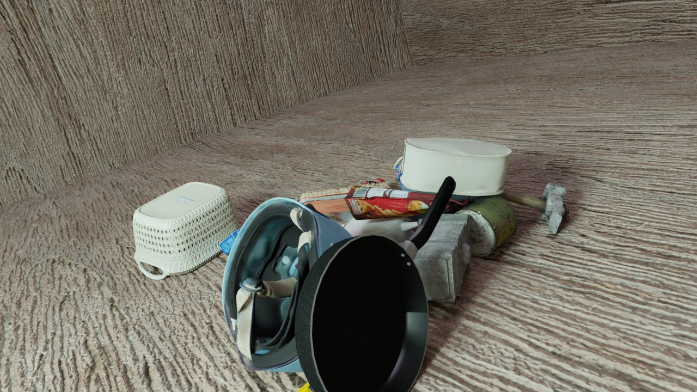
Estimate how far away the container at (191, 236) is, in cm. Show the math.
Endpoints: (134, 257), (233, 209)
Real span: about 25.7 cm
Span in pixels = sqrt((233 - 134)^2 + (257 - 209)^2) = 110 px
Focal length: about 500 px
Depth = focal length * real span / span in pixels = 500 * 25.7 / 110 = 116.8 cm
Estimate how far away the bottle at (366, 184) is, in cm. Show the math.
Endpoints: (340, 218), (385, 180)
Real span: about 13.8 cm
Span in pixels = sqrt((385 - 340)^2 + (218 - 180)^2) = 59 px
Depth = focal length * real span / span in pixels = 500 * 13.8 / 59 = 116.9 cm
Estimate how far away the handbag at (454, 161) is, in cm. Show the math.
Endpoints: (395, 162), (506, 172)
Real span: about 20.1 cm
Span in pixels = sqrt((506 - 395)^2 + (172 - 162)^2) = 111 px
Depth = focal length * real span / span in pixels = 500 * 20.1 / 111 = 90.5 cm
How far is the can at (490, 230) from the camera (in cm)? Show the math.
Endpoints: (479, 197), (498, 246)
Real span: about 9.2 cm
Span in pixels = sqrt((498 - 479)^2 + (246 - 197)^2) = 53 px
Depth = focal length * real span / span in pixels = 500 * 9.2 / 53 = 86.8 cm
